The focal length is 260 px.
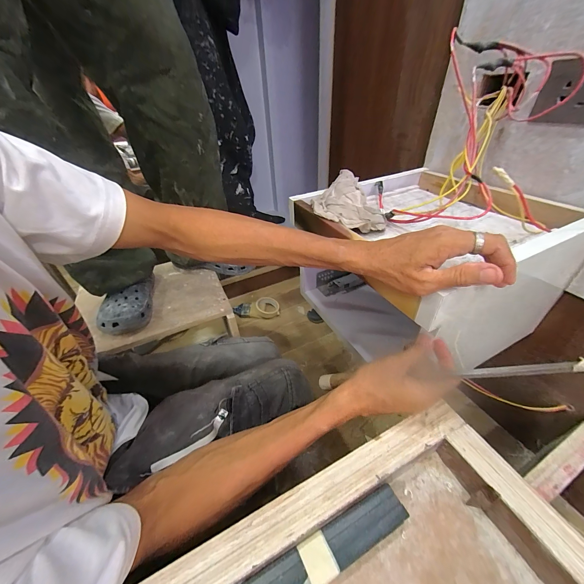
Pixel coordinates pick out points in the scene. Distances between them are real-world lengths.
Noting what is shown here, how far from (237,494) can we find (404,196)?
1.981 ft

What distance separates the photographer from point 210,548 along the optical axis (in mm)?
225

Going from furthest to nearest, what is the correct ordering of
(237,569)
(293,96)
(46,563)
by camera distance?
(293,96) > (237,569) > (46,563)

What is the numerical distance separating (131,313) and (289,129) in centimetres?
146.8

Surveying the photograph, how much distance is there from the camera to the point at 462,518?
0.26 metres

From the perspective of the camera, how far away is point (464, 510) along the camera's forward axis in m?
0.27

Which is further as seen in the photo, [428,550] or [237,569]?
[428,550]

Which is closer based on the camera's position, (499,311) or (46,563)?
(46,563)

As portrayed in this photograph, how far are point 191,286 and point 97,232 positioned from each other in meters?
0.42

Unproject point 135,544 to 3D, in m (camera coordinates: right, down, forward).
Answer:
(-0.128, 0.207, 0.209)

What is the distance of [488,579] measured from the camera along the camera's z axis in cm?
23.1

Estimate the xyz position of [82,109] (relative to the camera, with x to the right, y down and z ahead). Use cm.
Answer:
(-66.5, -57.8, 81.2)

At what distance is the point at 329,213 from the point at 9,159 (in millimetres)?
359

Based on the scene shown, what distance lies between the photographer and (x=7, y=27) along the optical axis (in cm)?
32.7

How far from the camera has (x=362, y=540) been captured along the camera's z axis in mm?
238

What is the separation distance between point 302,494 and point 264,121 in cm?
177.8

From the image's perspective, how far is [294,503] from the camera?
0.25m

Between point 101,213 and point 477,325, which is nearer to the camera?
point 101,213

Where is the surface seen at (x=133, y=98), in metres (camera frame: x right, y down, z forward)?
(-0.277, -0.338, 0.448)

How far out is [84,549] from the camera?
0.18 meters

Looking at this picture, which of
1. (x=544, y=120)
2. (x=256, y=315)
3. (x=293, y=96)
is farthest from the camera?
(x=293, y=96)

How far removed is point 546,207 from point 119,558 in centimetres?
69.3

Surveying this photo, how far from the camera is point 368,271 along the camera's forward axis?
279 millimetres
